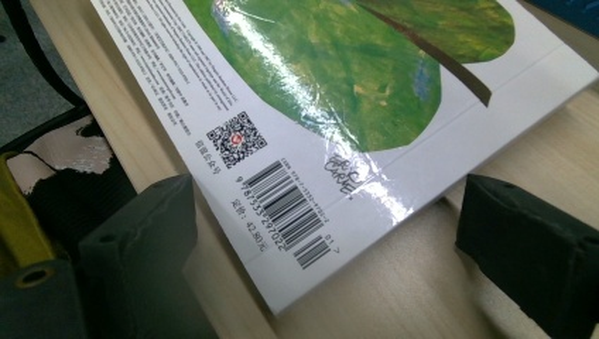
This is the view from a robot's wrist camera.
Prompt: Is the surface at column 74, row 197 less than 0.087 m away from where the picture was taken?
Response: No

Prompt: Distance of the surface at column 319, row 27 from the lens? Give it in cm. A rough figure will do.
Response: 10 cm or so.

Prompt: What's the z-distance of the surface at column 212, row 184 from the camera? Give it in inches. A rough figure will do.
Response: Maybe 4 in.

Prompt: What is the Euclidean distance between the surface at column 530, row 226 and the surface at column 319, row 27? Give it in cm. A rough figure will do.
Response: I get 8 cm.

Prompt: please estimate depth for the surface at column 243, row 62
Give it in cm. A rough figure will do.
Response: Its depth is about 10 cm.

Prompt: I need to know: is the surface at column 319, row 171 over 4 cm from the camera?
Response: Yes

